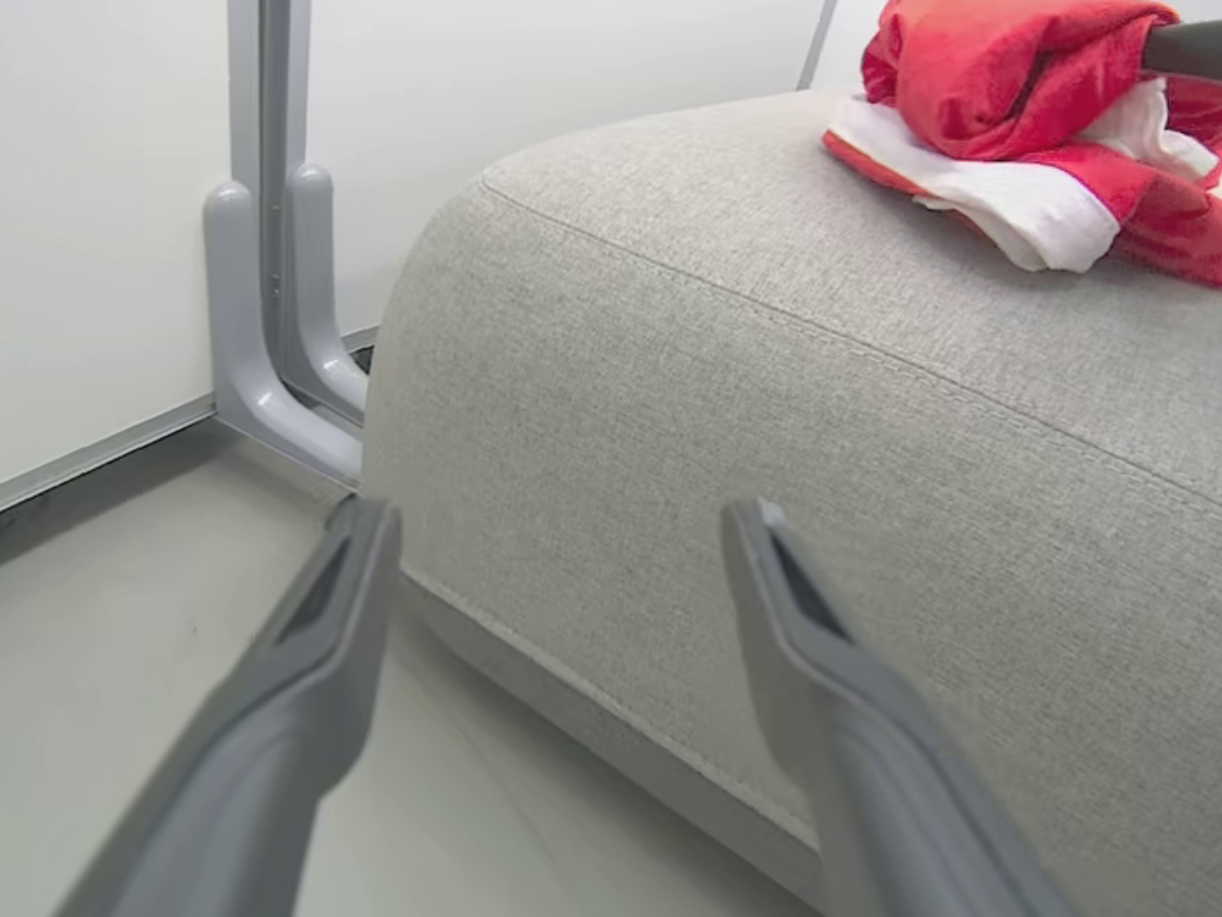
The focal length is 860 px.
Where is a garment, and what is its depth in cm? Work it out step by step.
Position in the image: (1015, 122)
Endpoints: (864, 76), (1221, 169)
Span in pixels = sqrt((1221 - 864)^2 + (169 - 76)^2) = 369 px
Real span: about 16.0 cm
Distance from the camera = focal length * real span / span in pixels = 860 * 16.0 / 369 = 37.3 cm
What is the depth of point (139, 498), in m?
0.688
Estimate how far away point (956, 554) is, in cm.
30.7
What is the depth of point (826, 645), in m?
0.079
